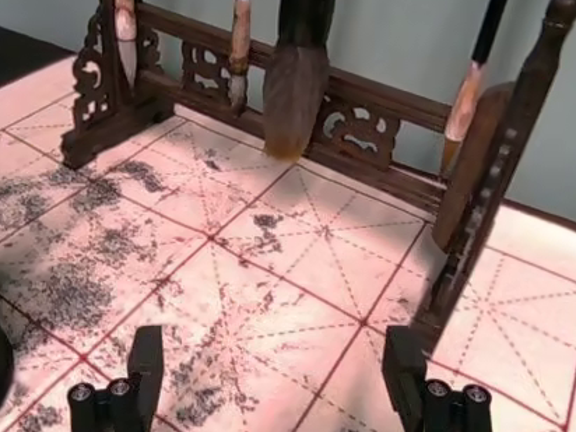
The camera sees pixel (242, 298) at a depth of 297mm.
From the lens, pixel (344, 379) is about 267mm away.
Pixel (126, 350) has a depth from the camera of 266mm.
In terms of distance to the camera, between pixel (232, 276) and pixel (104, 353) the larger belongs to pixel (232, 276).
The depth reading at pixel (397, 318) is 299mm.
